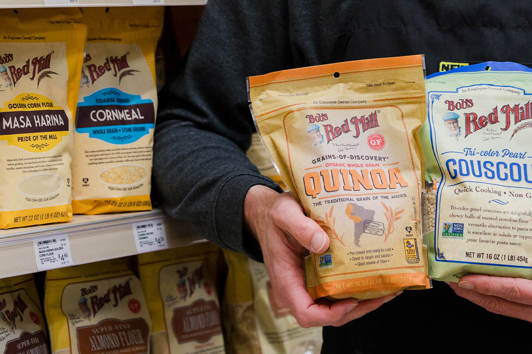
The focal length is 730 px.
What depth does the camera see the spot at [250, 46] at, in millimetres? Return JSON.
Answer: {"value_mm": 885}
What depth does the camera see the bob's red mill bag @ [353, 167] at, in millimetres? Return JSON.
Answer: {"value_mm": 664}
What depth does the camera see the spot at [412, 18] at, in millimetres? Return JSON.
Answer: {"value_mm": 817}
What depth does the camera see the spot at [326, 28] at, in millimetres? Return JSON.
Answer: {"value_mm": 851}
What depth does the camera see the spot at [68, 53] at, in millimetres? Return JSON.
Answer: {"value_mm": 903}
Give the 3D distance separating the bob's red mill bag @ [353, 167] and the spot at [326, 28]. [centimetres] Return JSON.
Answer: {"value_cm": 24.6}
